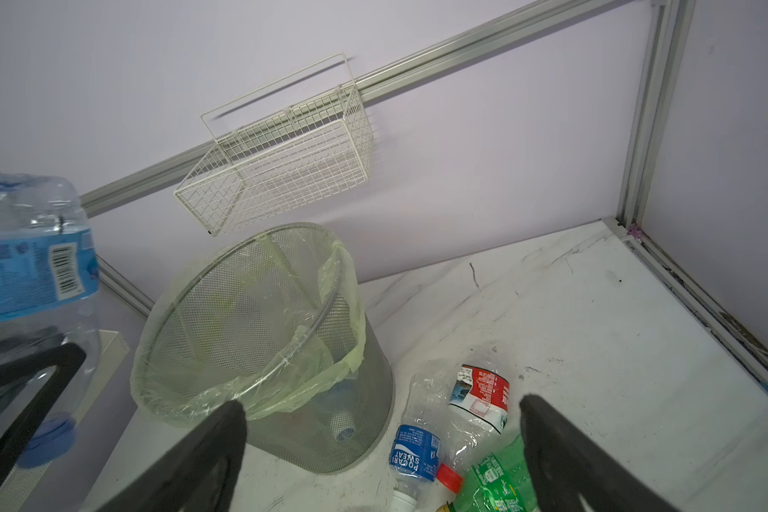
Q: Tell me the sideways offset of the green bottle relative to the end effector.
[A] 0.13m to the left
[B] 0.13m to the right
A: B
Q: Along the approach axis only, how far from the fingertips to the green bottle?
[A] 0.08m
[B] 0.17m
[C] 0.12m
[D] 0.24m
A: C
